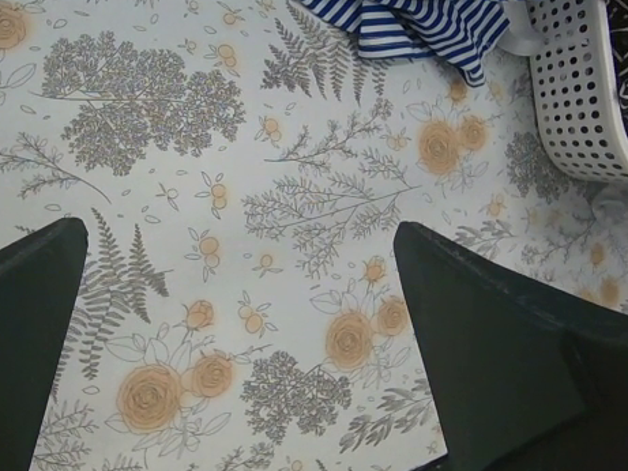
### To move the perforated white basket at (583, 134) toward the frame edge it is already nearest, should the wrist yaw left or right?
Left.

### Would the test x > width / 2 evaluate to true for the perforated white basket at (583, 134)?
Yes.

